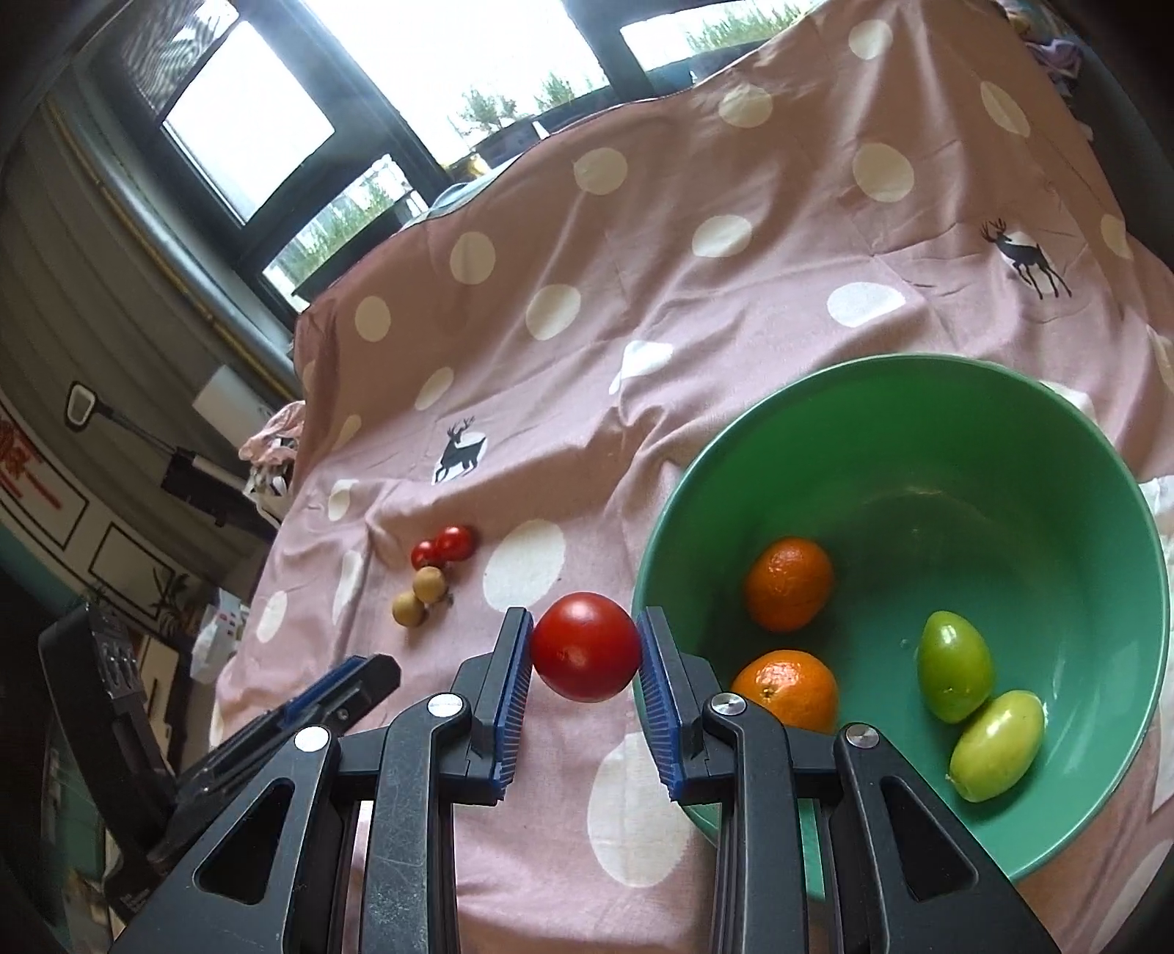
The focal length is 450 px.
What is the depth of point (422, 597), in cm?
31.6
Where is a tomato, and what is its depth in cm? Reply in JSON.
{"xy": [585, 646], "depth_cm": 10.6}
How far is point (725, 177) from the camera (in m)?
0.381
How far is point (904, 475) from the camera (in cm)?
18.3
